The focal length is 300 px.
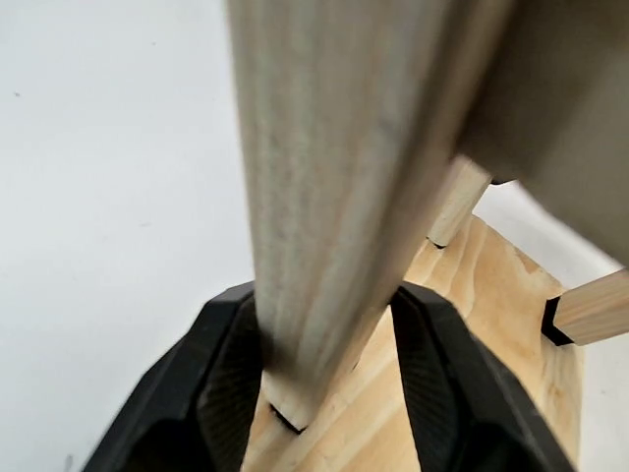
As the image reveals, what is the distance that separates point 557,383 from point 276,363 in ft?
0.629

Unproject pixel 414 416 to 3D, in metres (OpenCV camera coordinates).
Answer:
(0.022, 0.038, 0.073)

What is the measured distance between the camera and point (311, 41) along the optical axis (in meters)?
0.037

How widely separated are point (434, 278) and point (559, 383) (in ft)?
0.325

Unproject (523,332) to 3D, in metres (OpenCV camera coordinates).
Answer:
(0.125, 0.046, 0.189)

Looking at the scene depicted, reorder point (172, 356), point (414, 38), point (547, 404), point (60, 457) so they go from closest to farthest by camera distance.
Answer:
point (414, 38) → point (172, 356) → point (60, 457) → point (547, 404)

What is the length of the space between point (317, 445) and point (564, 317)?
0.188 meters

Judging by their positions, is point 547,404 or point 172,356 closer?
point 172,356

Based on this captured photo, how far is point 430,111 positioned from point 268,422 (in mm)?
107

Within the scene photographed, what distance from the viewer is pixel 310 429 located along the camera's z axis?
108mm

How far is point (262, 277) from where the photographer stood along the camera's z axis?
0.204 feet

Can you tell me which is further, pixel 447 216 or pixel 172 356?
pixel 447 216

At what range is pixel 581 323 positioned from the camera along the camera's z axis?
19.1cm

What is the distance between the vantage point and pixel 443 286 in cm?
18.6

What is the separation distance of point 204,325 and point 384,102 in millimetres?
56

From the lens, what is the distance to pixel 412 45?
0.116 feet

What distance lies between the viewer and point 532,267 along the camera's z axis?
0.790ft

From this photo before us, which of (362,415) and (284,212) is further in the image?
(362,415)

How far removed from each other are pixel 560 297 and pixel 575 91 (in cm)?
22.5

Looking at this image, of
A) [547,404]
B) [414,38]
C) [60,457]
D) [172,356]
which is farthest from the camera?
[547,404]

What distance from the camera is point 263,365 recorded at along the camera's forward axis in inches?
3.32

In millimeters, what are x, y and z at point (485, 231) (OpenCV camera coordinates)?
(130, -23, 242)

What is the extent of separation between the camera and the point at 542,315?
8.36 inches
